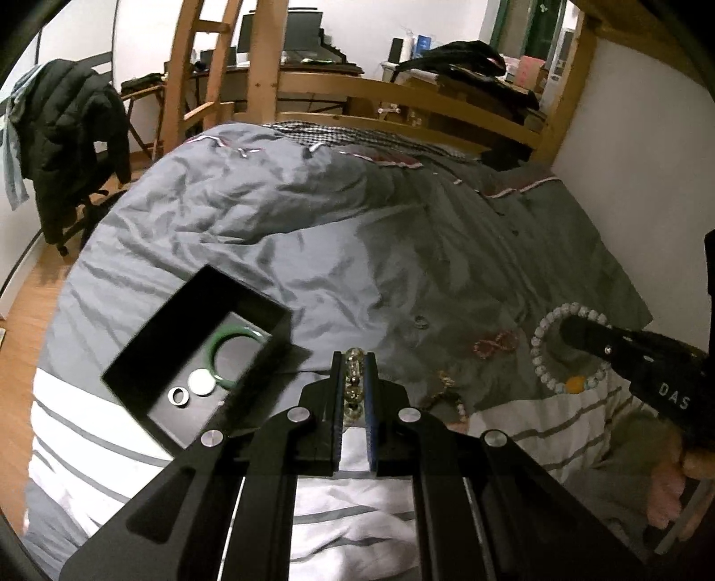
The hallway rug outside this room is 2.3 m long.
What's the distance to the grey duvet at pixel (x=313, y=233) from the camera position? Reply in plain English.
That's 38.6 cm.
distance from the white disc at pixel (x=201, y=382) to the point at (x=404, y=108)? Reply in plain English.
Around 174.8 cm, point to point.
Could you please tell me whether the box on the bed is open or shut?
The box on the bed is open.
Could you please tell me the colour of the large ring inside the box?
The large ring inside the box is green.
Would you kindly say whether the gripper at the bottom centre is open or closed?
Nearly closed, gripping beads
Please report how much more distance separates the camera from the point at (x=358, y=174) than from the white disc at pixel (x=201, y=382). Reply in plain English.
by 17.9 cm
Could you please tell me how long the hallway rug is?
2.3 m
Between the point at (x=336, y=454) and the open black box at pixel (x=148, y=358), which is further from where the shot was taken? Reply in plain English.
It's the open black box at pixel (x=148, y=358).
